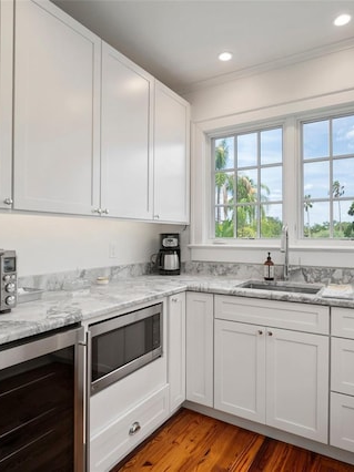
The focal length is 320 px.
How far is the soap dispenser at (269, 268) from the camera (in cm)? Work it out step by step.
Edge pixels: (269, 251), (268, 280)
Actual size ≈ 22.6 cm
Size in pixels = sqrt((269 - 268)^2 + (280 - 251)^2) = 29 px
Depth = focal length * actual size / size in pixels = 320 * 22.6 / 29 = 249.4 cm
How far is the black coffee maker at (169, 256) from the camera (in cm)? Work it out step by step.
Edge pixels: (169, 232), (169, 274)
Actual size ≈ 36.6 cm
Size in pixels = 274 - 232 = 42 px
Depth = focal length * actual size / size in pixels = 320 * 36.6 / 42 = 278.9 cm
